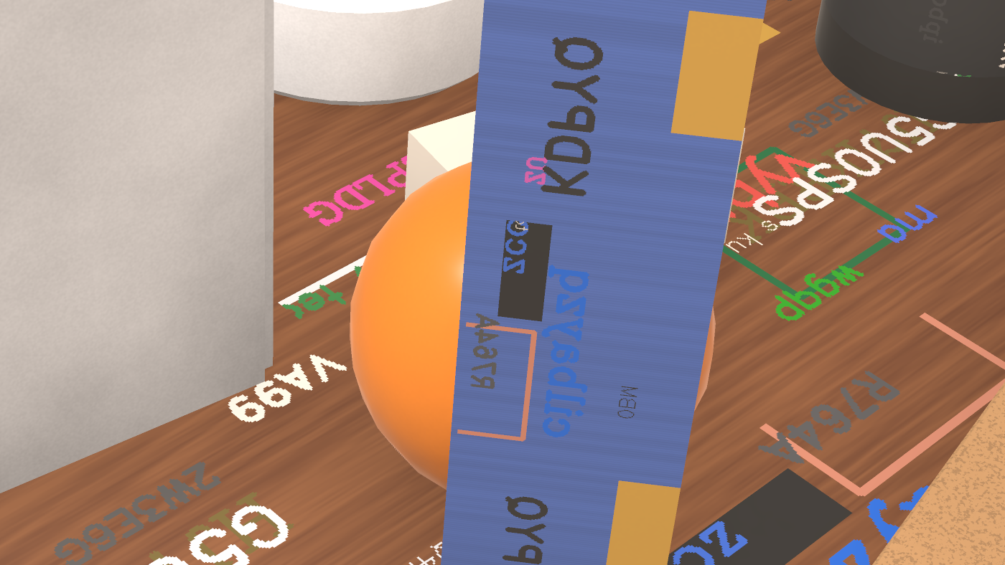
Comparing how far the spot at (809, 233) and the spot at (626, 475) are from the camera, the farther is the spot at (809, 233).
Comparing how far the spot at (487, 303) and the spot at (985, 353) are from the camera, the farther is the spot at (985, 353).
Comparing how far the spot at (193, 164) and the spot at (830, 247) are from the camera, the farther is the spot at (830, 247).
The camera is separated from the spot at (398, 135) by 542 mm.
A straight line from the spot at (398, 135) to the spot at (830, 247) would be 114 mm long.
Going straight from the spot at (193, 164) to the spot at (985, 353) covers 194 mm.
